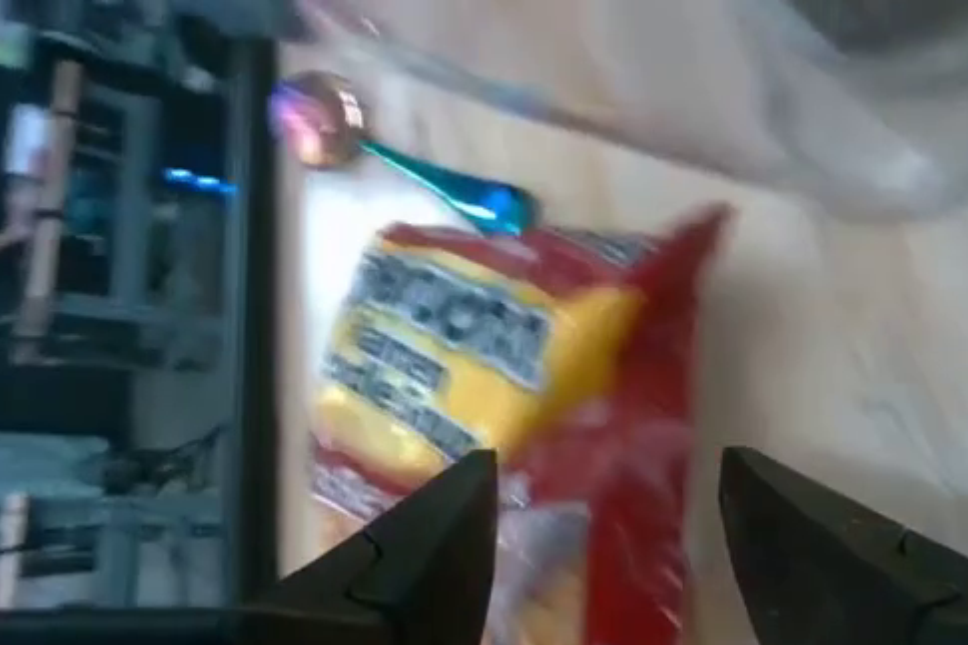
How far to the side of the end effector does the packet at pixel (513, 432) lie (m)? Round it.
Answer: Approximately 0.02 m left.
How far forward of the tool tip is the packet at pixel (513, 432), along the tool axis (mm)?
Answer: Around 8 mm forward.
